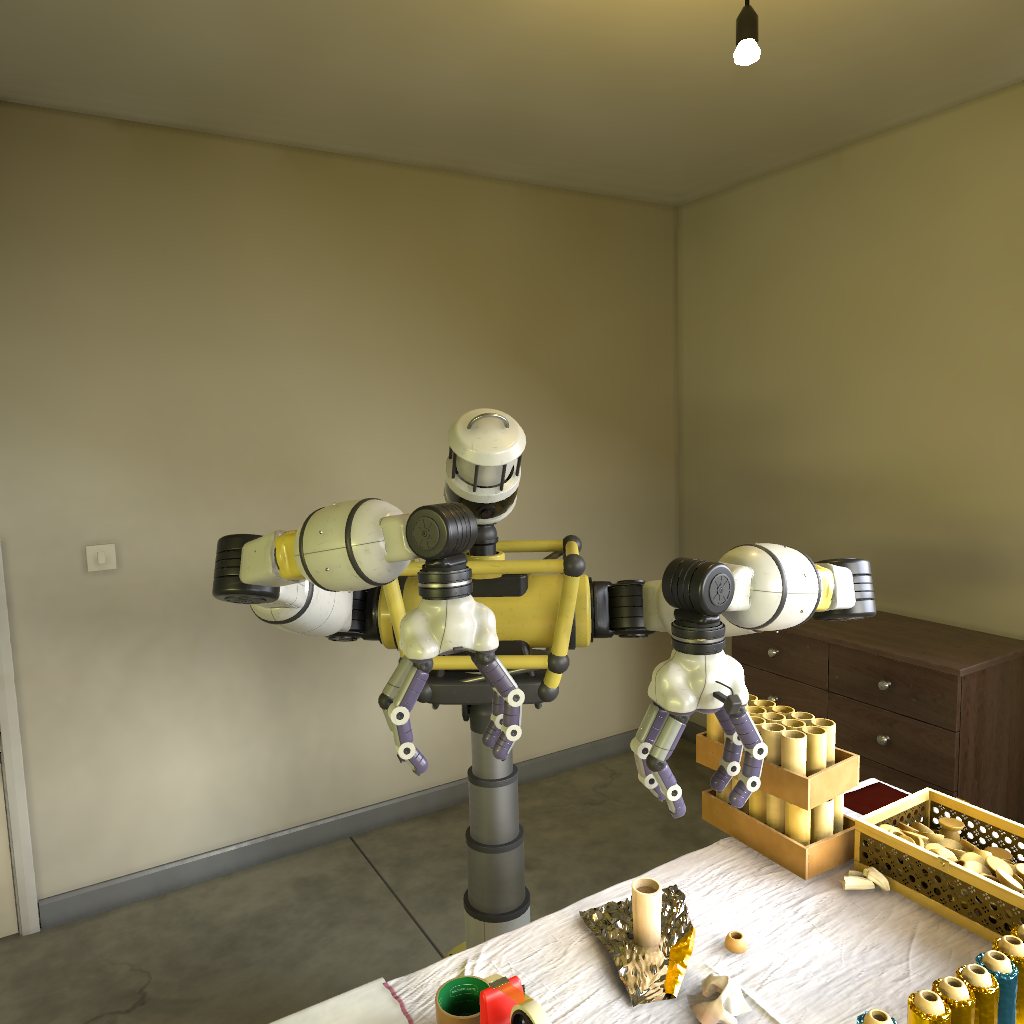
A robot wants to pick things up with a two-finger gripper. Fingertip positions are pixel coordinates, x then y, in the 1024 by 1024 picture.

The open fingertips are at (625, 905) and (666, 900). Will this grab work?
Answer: Yes

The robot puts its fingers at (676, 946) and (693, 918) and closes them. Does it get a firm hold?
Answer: No

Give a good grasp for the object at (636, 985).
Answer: [[620, 906], [667, 917]]

